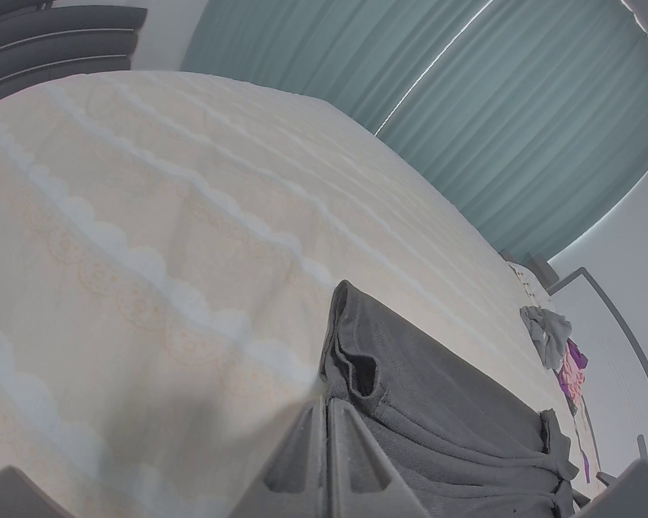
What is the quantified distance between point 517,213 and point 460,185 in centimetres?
51.0

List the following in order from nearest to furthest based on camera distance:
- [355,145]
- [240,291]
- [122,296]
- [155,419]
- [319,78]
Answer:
[155,419]
[122,296]
[240,291]
[355,145]
[319,78]

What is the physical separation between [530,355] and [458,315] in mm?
377

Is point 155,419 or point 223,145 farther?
point 223,145

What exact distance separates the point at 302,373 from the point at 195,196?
0.14 metres

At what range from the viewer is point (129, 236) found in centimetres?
10.2

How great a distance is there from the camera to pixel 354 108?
1353 millimetres

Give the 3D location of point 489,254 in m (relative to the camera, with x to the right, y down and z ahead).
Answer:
(0.743, -0.040, 0.894)

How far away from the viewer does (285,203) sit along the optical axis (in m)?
0.20

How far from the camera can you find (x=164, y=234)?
11.6 centimetres

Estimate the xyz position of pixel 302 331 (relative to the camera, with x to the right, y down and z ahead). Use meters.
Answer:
(-0.013, 0.041, 0.126)

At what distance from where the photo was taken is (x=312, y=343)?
0.12 metres

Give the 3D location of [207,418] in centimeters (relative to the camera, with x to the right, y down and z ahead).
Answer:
(-4.7, 6.2, 7.1)

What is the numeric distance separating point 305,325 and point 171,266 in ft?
0.27

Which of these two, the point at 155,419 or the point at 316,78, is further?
the point at 316,78

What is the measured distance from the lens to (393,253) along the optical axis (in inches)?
10.41

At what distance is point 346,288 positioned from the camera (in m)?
0.16

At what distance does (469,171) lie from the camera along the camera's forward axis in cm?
134.5

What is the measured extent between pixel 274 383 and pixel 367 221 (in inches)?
8.87

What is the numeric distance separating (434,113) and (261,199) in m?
1.54

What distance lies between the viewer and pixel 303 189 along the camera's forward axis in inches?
9.47

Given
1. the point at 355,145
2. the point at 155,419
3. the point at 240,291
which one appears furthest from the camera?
the point at 355,145

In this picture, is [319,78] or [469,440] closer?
[469,440]
